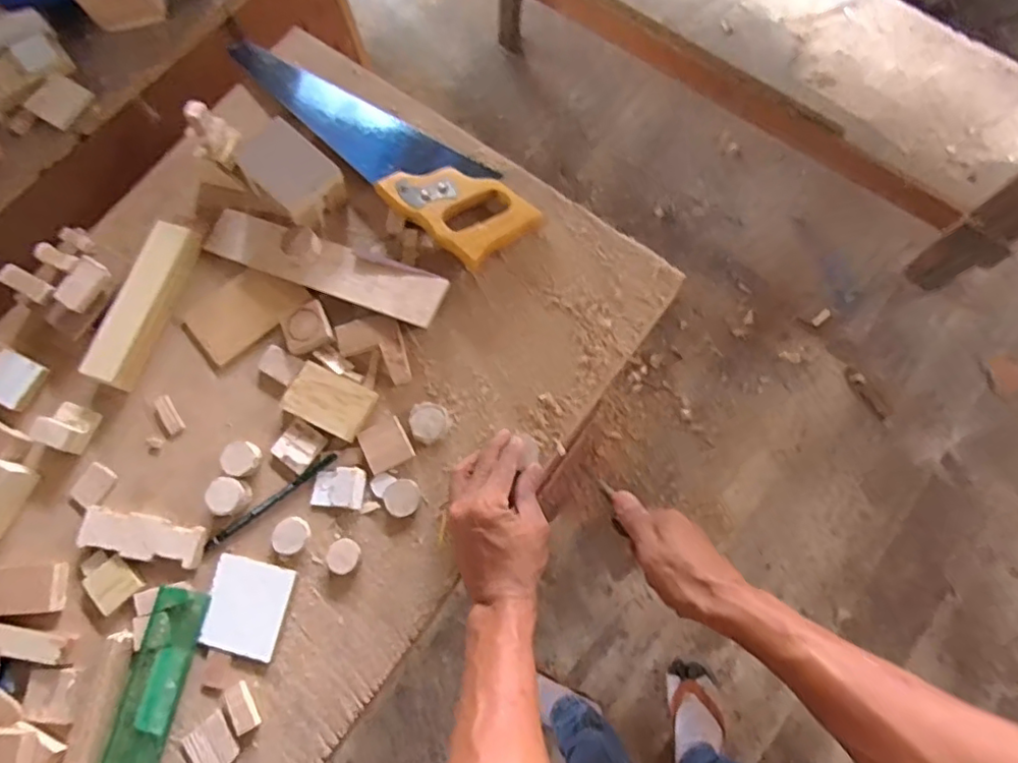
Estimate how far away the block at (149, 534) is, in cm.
54.8
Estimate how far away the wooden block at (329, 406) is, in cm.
57.2
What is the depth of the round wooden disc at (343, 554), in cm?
53.8
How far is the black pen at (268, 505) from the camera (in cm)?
55.6
